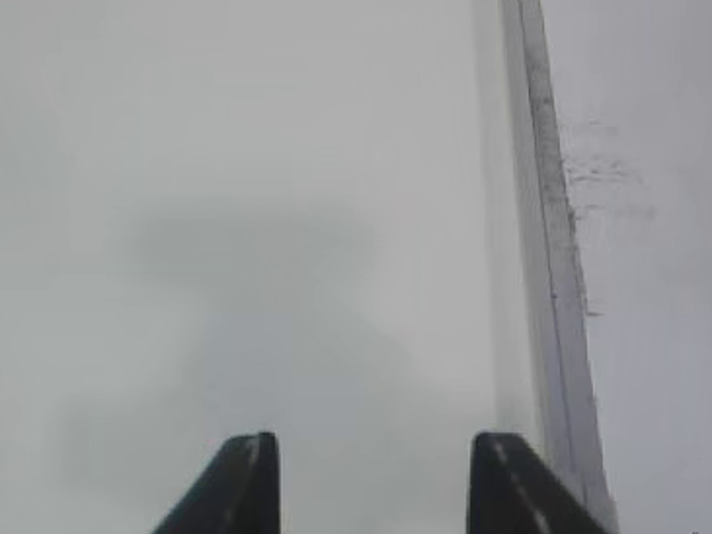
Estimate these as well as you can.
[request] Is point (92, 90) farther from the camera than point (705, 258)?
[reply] Yes.
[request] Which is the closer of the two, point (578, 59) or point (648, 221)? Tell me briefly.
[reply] It's point (648, 221).
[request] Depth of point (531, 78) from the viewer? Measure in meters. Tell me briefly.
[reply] About 0.447 m from the camera.
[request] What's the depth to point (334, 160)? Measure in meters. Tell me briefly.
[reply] 0.422 m from the camera.
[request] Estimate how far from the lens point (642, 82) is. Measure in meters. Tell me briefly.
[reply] I'd estimate 0.441 m.
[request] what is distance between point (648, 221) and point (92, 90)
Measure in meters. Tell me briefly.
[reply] That's roughly 0.262 m.
